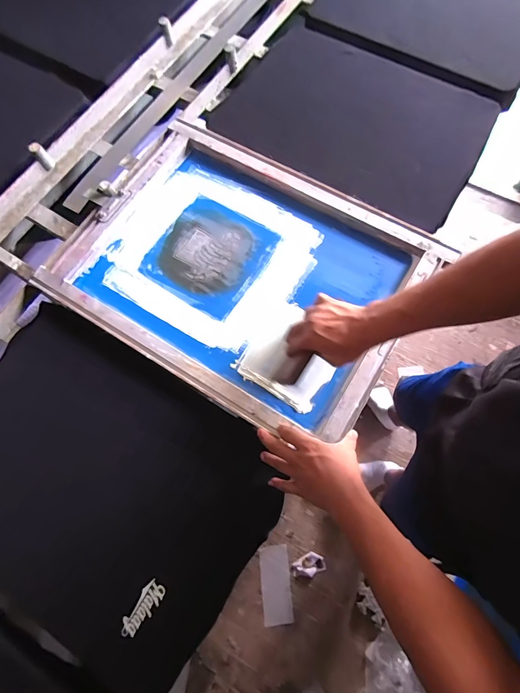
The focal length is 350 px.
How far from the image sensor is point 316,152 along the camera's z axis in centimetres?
74.0

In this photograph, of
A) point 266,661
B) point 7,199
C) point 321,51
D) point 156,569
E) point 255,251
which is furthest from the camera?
point 266,661

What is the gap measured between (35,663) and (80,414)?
14.61 inches

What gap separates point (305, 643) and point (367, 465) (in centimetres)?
63.4

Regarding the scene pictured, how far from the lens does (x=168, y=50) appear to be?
89.9 cm

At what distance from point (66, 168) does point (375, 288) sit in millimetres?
763

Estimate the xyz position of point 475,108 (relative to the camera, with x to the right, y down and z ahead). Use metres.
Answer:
(0.500, -0.549, 0.783)

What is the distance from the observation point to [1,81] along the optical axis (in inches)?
35.17

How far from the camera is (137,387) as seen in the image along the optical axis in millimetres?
654

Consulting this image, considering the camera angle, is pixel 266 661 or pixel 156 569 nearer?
pixel 156 569

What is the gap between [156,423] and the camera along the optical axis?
26.02 inches

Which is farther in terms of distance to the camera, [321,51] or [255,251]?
[321,51]

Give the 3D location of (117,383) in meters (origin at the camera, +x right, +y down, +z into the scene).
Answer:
(-0.261, 0.070, 0.653)

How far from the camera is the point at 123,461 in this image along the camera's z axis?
0.64 metres

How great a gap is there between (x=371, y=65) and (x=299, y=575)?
155.5 centimetres

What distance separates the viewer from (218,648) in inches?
46.05

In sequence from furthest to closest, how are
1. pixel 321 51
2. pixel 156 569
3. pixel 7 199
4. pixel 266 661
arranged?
pixel 266 661 → pixel 321 51 → pixel 7 199 → pixel 156 569

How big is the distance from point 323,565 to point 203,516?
2.709 feet

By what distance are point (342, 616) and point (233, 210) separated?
1.34 metres

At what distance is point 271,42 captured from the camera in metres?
0.90

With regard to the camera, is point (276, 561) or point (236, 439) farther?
point (276, 561)

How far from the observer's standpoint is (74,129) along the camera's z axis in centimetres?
83.6

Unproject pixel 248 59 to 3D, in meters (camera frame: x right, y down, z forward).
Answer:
(-0.025, -0.723, 0.889)
